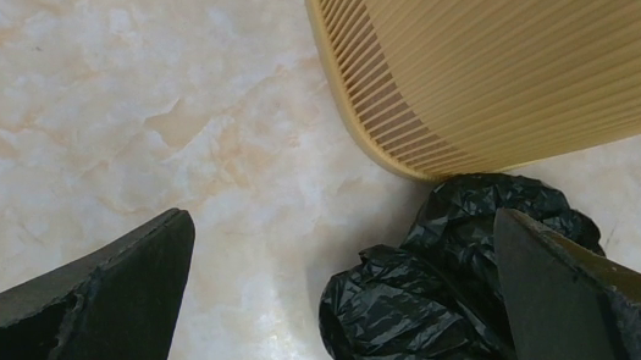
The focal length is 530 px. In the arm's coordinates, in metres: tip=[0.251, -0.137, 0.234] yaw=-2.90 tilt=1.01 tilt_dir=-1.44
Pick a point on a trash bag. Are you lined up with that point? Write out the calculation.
Trash bag: at (414, 325)
Going straight down, the gripper lands at: (285, 223)
Offset right in the picture ≈ 0.075 m
Offset up in the picture ≈ -0.061 m
Picture right, in the arm's axes = (cos(yaw), sin(yaw)) = (cos(-2.90), sin(-2.90)) = (-0.971, -0.239)
Picture up, in the arm's axes = (-sin(yaw), cos(yaw)) = (0.239, -0.971)
Move = offset right × picture right + offset up × picture up = 0.075 × (-0.971, -0.239) + (-0.061) × (0.239, -0.971) = (-0.087, 0.041) m
Goal = tip + move = (0.251, -0.137) + (-0.087, 0.041) = (0.164, -0.096) m
Length of the move = √((-0.087)² + 0.041²) = 0.096 m
Lined up (within 0.02 m)? 0.096 ≥ 0.02, so no
